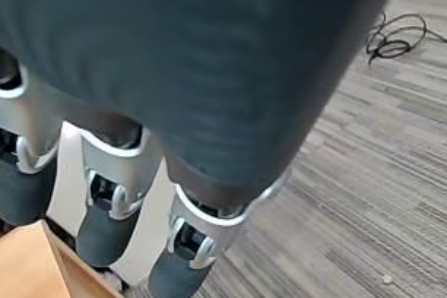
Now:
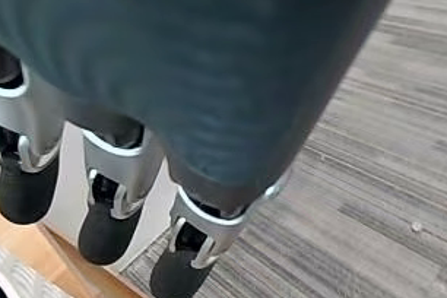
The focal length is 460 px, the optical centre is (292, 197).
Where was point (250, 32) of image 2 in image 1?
on the gripper
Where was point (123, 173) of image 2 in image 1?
on the gripper
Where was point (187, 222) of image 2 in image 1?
on the gripper
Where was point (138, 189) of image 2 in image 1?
on the gripper
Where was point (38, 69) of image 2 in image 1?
on the gripper
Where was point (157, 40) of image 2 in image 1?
on the gripper
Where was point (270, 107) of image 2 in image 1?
on the gripper
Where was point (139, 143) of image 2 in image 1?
on the gripper
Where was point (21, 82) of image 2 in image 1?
on the gripper
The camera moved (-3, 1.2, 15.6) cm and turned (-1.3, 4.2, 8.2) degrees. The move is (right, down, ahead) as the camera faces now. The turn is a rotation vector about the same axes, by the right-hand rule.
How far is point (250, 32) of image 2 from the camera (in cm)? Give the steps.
Same point in image 1: it moves with the camera, so can't triangulate
Depth ≈ 6.8 cm
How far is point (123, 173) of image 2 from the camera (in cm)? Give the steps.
Same point in image 1: it moves with the camera, so can't triangulate
Depth ≈ 13.5 cm
